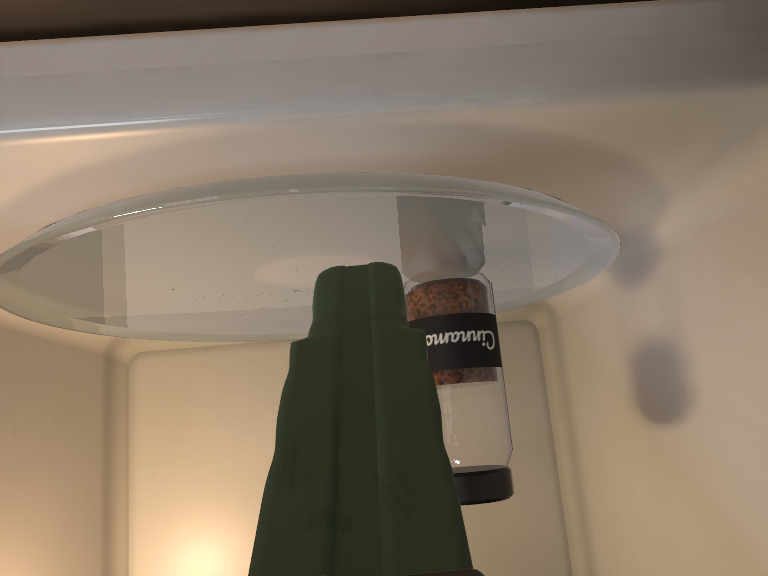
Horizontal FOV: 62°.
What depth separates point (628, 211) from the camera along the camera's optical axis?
0.258 meters

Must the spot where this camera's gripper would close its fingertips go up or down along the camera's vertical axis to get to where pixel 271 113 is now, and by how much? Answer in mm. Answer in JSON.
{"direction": "up", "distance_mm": 45}

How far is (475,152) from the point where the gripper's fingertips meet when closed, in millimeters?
57

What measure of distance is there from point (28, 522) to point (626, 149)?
12.58 inches

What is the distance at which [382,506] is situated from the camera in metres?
0.086

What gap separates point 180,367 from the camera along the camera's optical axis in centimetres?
43.9

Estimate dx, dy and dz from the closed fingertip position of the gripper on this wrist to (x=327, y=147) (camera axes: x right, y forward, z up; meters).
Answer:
(-0.010, 0.009, 0.040)

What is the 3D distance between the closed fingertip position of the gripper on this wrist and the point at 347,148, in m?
0.042

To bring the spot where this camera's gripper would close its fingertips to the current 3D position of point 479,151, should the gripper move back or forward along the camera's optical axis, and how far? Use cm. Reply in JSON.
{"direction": "forward", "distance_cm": 2.0}

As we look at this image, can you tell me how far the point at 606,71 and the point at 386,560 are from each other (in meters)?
0.136

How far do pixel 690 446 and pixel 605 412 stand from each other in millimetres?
93

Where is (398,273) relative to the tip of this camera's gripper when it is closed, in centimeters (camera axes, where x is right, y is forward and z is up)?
(1.0, -0.9, 0.5)

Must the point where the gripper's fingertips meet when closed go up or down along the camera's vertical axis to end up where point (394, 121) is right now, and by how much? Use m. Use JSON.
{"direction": "up", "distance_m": 0.045}

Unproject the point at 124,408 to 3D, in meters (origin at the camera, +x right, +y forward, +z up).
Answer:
(-0.175, 0.430, -0.081)

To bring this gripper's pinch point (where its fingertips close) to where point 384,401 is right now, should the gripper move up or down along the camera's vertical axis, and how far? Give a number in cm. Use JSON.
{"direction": "down", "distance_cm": 1.8}

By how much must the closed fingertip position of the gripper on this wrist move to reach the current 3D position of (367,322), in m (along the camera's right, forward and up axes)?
(0.003, -0.033, -0.006)

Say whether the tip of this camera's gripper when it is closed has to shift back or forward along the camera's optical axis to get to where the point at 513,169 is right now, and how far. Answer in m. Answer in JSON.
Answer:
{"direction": "forward", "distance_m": 0.036}

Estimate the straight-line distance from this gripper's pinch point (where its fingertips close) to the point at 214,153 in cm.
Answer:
5.6

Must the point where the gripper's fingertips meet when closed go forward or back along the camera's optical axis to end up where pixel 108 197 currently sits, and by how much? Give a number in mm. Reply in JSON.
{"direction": "forward", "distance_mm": 30}

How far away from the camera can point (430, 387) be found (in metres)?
0.110
